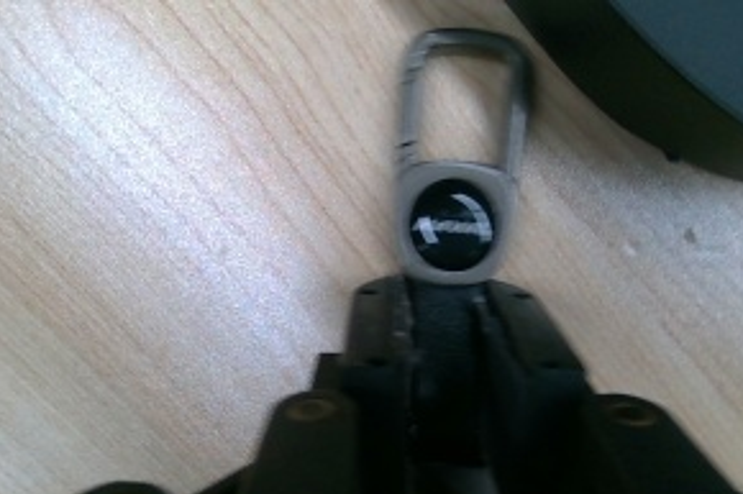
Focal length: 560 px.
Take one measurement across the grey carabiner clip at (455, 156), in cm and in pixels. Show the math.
Real size: about 2.2 cm
Endpoints: (397, 151), (519, 162)
Size in the image = sqrt((519 - 397)^2 + (162 - 151)^2) = 122 px
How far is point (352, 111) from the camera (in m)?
0.100
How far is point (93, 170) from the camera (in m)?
0.103
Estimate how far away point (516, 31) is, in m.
0.096
